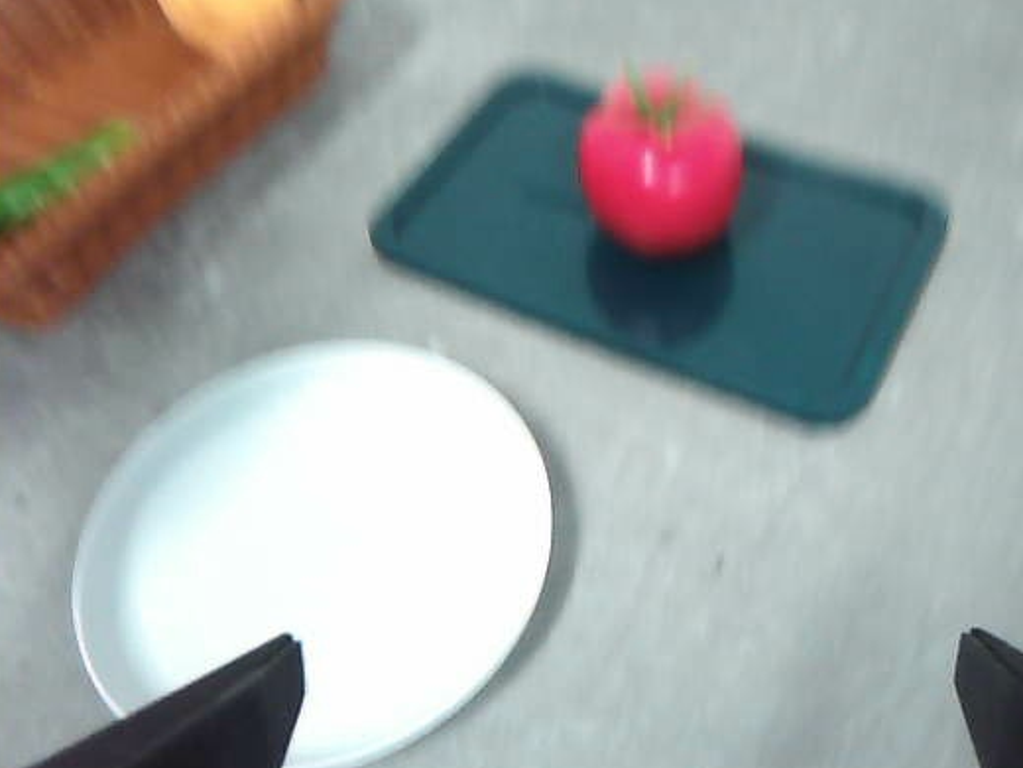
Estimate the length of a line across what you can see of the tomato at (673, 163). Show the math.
Actual size ≈ 7.5 cm
Opposite edges: (579, 163), (742, 163)
Size in pixels = 742 - 579 = 163 px
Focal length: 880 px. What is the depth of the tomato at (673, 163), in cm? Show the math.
Distance = focal length × actual size / size in pixels = 880 × 7.5 / 163 = 40.5 cm
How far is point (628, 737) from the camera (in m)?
0.33
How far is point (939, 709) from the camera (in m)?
0.33
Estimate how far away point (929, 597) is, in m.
0.35
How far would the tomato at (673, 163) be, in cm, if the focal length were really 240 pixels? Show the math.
Distance = focal length × actual size / size in pixels = 240 × 7.5 / 163 = 11.0 cm
